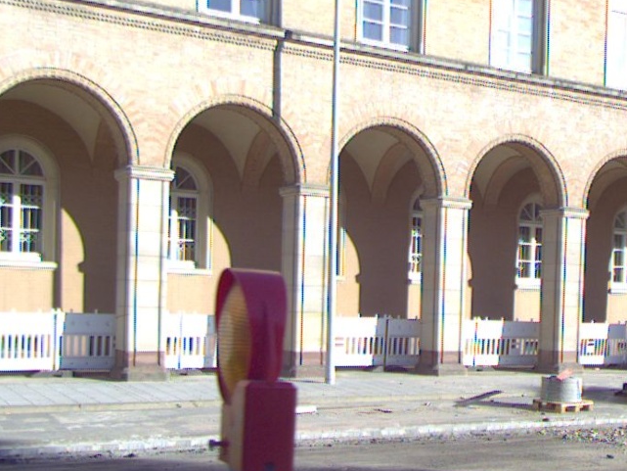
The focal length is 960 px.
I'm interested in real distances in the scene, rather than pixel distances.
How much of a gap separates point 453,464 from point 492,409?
3.98 metres

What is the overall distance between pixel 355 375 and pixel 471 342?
435 centimetres

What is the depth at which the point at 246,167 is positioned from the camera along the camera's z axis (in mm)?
20489

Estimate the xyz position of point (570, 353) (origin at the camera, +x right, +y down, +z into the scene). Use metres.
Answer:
(5.53, 2.41, 20.29)

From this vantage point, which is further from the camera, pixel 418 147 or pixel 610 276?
pixel 610 276

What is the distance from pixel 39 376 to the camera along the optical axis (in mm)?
15258

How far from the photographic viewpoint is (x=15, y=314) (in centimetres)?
1613

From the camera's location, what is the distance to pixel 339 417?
12.8 meters

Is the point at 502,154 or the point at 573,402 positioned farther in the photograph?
the point at 502,154

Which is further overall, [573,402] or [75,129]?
[75,129]

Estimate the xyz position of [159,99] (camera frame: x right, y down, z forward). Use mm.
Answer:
(-2536, -2146, 16465)

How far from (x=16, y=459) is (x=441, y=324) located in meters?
10.2

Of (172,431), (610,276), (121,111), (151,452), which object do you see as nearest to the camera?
(151,452)

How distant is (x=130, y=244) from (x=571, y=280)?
9552 millimetres

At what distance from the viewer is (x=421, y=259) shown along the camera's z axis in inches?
756

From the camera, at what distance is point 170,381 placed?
15.1 meters

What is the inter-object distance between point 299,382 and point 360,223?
6656 millimetres

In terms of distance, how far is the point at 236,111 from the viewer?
1947 cm

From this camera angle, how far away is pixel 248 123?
779 inches

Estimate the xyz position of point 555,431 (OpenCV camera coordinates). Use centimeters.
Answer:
(340, 265, 1324)

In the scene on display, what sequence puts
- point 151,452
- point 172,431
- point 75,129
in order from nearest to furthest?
point 151,452 < point 172,431 < point 75,129

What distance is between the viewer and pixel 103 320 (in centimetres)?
1678

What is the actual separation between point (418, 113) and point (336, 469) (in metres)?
10.3
